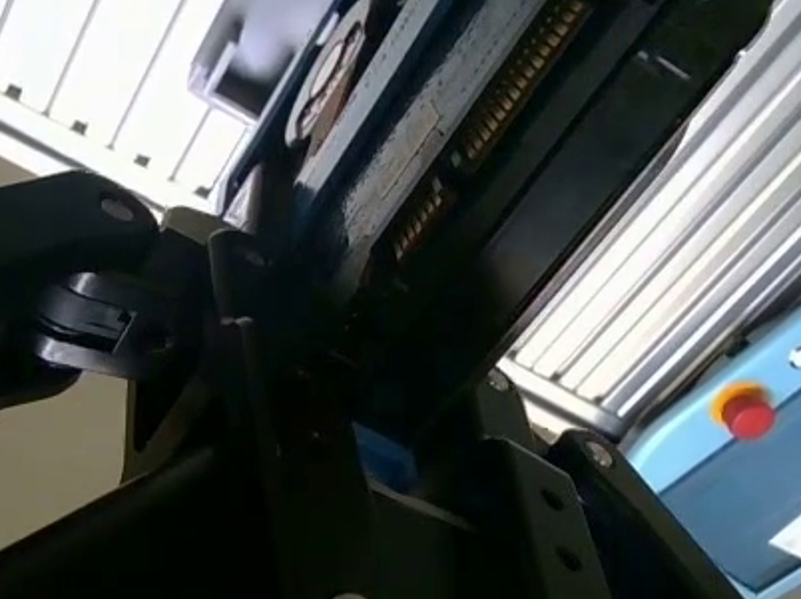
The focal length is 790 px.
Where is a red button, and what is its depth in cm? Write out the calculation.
Pixel: (750, 414)
Endpoints: (730, 399), (764, 432)
Size in pixels = √((764 − 730)² + (432 − 399)²) = 47 px
True size ≈ 3.0 cm
Depth = focal length × true size / size in pixels = 790 × 3.0 / 47 = 50.4 cm
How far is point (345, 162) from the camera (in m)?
0.136
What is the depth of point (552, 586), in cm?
8.1
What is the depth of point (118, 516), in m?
0.075
